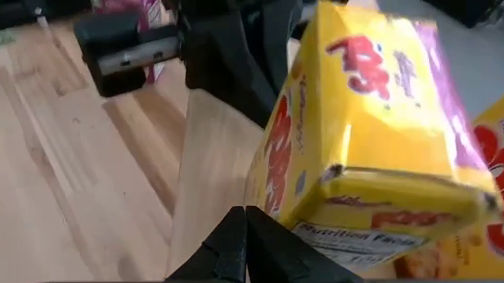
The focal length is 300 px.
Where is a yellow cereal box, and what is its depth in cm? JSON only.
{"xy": [371, 179], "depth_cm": 7.5}
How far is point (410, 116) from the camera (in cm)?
8.4
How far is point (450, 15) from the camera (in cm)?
233.0
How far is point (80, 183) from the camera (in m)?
0.351
